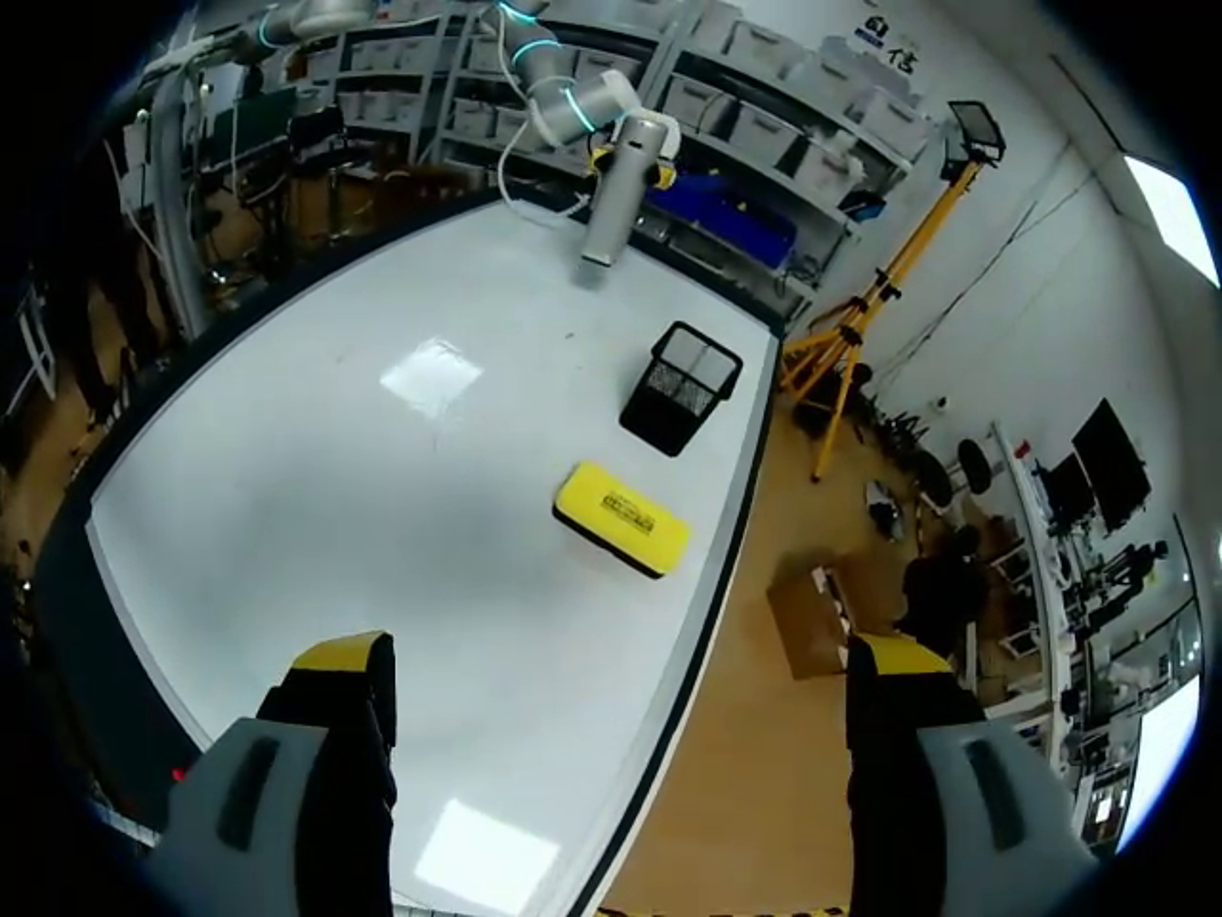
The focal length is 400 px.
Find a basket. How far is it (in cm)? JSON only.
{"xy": [690, 377], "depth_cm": 33.4}
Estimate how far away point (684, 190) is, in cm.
147.9
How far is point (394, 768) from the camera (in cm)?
17.8
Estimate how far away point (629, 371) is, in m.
0.460
